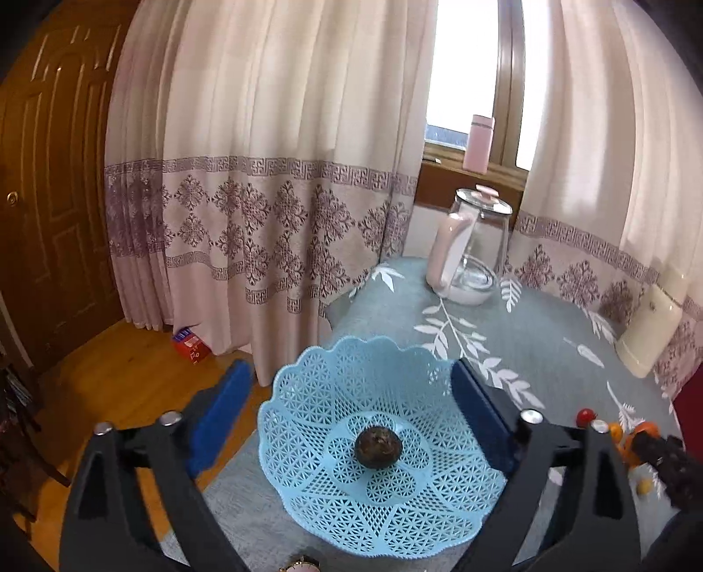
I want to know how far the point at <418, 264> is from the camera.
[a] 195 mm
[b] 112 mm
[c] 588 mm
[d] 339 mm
[c] 588 mm
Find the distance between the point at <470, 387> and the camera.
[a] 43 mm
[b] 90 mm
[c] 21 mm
[b] 90 mm
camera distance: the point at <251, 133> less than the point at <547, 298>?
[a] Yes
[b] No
[b] No
